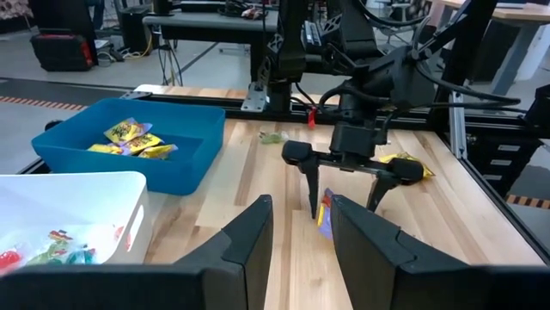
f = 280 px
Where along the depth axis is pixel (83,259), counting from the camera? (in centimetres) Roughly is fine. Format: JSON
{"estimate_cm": 31}
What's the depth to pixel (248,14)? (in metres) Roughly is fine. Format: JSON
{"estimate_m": 0.95}
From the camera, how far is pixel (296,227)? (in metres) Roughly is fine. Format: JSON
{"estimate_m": 0.38}
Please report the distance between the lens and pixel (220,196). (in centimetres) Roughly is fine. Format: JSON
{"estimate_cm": 43}
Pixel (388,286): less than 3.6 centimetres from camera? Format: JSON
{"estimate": false}
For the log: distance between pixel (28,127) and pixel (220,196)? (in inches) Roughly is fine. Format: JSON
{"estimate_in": 107}
